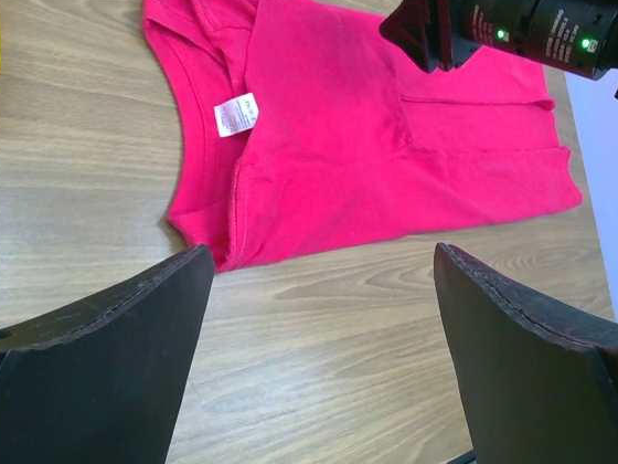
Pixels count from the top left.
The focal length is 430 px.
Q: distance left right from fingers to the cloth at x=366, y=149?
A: From here, 3 cm to the right.
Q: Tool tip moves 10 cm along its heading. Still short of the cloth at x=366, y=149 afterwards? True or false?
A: true
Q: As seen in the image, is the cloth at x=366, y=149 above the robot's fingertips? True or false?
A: True.
